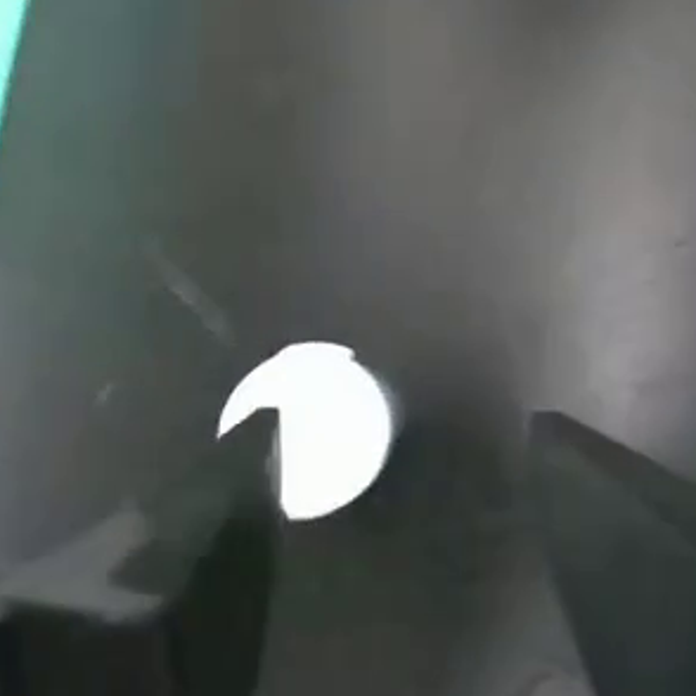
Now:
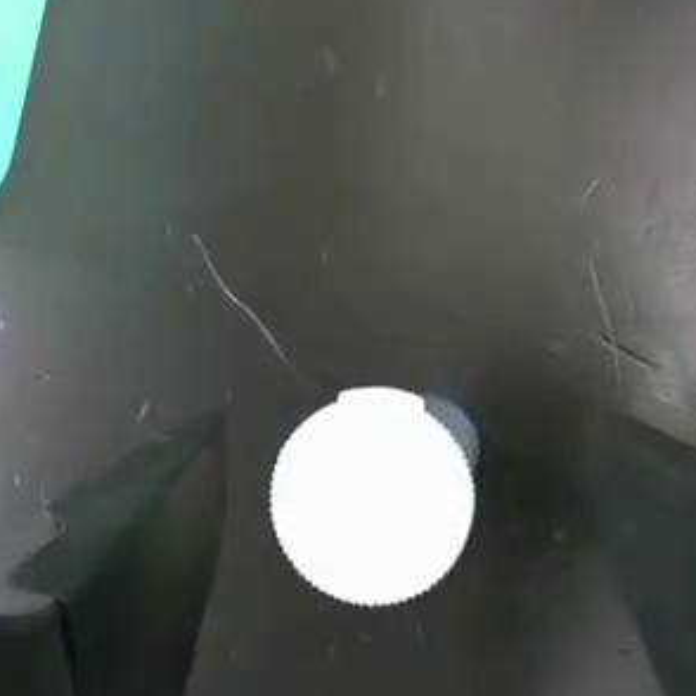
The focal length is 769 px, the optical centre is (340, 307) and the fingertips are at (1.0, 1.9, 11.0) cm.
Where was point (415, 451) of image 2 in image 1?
[343, 400]
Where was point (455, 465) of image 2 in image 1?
[376, 413]
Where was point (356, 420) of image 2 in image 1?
[298, 370]
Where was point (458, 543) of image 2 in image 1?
[369, 479]
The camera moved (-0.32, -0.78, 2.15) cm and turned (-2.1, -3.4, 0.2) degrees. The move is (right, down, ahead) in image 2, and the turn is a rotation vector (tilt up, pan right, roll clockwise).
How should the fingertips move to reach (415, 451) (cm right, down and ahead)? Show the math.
Match in image 1: (343, 400)
Lens distortion: small
Corrected for the turn = (343, 400) rotated by (2.1, 3.4, -0.2) degrees = (389, 372)
Shift in y = 372 - 451 = -79 px
Pixels from centre = 372 - 307 = 65 px
Depth = (focal length · move down - pixels from centre · move ahead) / shift = (769 · (-0.78) - 65 · 2.15) / (-79) = (-599.82 - 139.75) / (-79) = -739.57 / (-79) = 9.4 cm
Right of the camera = (x - centre x) · depth / focal length = (415 - 340) · 9.4 / 769 = 0.9 cm
Down from the camera = (y - centre y) · depth / focal length = (451 - 307) · 9.4 / 769 = 1.8 cm
Offset = (right, down, depth) - fingertips = (0.9, 1.8, 9.4) - (1.0, 1.9, 11.0) = (-0.1, -0.1, -1.6) cm
Between the fingers? yes
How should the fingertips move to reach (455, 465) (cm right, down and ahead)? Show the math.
Match in image 1: (376, 413)
Lens distortion: small
Corrected for the turn = (376, 413) rotated by (2.1, 3.4, -0.2) degrees = (422, 385)
Shift in y = 385 - 465 = -80 px
Pixels from centre = 385 - 307 = 78 px
Depth = (focal length · move down - pixels from centre · move ahead) / shift = (769 · (-0.78) - 78 · 2.15) / (-80) = (-599.82 - 167.7) / (-80) = -767.52 / (-80) = 9.6 cm
Right of the camera = (x - centre x) · depth / focal length = (455 - 340) · 9.6 / 769 = 1.4 cm
Down from the camera = (y - centre y) · depth / focal length = (465 - 307) · 9.6 / 769 = 2.0 cm
Offset = (right, down, depth) - fingertips = (1.4, 2.0, 9.6) - (1.0, 1.9, 11.0) = (0.4, 0.1, -1.4) cm
Between the fingers? yes
